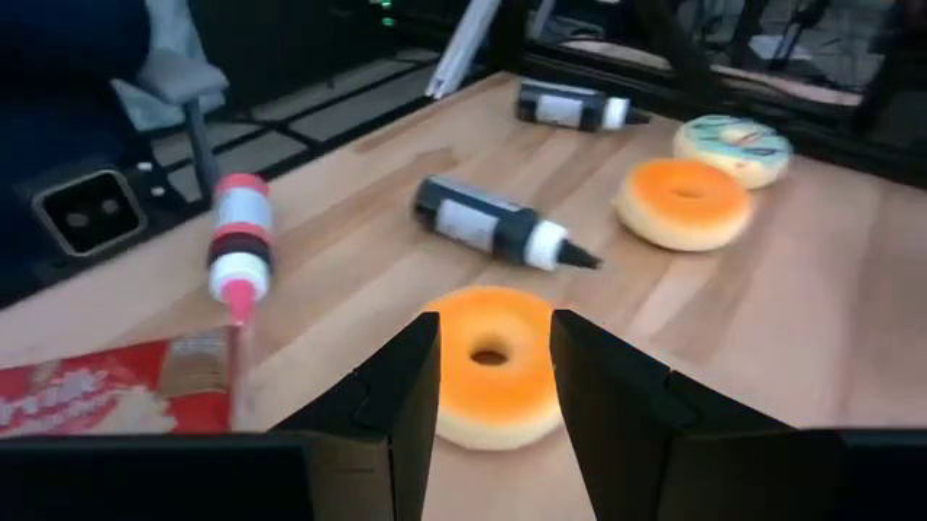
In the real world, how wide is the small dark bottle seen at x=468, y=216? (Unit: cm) 3.1 cm
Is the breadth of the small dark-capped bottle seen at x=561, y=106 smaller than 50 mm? yes
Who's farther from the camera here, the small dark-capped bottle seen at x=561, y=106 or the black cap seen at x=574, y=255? the small dark-capped bottle
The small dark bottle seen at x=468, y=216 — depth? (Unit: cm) 28.1 cm
